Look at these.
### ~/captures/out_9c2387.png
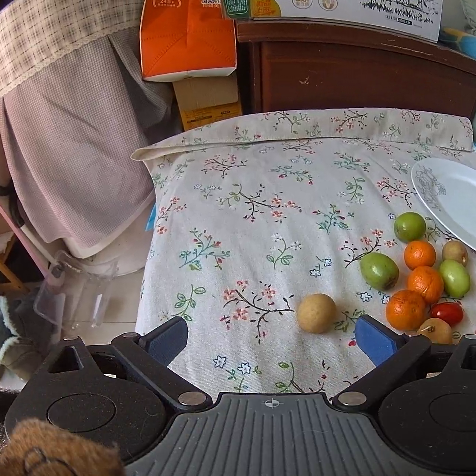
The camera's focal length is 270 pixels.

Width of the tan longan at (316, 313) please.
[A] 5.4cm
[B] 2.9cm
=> [B]
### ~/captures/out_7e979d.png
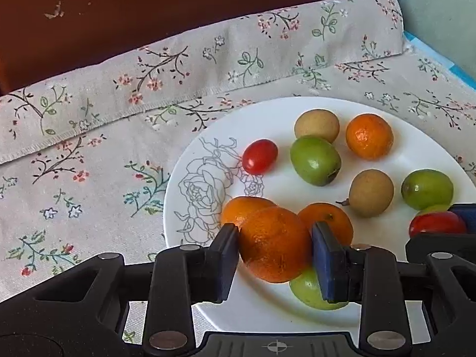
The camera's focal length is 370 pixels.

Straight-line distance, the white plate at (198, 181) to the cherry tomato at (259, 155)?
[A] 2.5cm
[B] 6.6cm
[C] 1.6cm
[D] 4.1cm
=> [D]
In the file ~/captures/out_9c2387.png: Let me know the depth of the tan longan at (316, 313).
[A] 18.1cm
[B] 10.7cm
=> [A]
